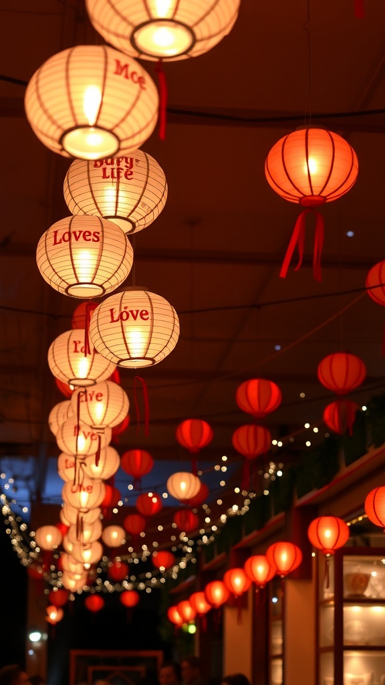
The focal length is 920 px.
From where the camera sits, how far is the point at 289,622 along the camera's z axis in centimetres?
900

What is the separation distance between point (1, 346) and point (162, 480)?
7878 millimetres

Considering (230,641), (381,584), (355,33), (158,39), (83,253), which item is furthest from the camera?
(230,641)

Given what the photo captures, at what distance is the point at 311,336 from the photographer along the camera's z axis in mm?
8844

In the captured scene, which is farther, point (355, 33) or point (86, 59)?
point (355, 33)

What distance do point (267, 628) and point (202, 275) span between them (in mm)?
5534

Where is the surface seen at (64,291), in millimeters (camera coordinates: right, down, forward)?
(-537, -212, 3840)

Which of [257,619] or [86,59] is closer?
[86,59]

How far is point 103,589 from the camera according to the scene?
20203mm

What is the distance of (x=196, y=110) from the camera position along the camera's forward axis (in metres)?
5.20

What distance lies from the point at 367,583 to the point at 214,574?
27.5 ft

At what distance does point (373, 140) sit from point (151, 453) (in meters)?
8.74

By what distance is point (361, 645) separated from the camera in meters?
7.36

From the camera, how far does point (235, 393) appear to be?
10727 mm

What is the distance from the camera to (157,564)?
1488 centimetres

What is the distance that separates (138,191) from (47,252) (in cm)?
45

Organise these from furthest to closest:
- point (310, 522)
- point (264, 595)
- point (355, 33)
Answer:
point (264, 595) > point (310, 522) > point (355, 33)

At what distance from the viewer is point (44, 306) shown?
26.1ft

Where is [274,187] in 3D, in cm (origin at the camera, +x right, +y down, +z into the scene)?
(34, -64, 379)

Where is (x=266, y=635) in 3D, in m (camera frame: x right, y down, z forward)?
(0.90, 3.57, 11.15)

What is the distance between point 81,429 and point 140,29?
14.1 feet

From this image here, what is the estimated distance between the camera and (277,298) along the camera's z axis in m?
7.96

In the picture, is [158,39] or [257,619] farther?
[257,619]
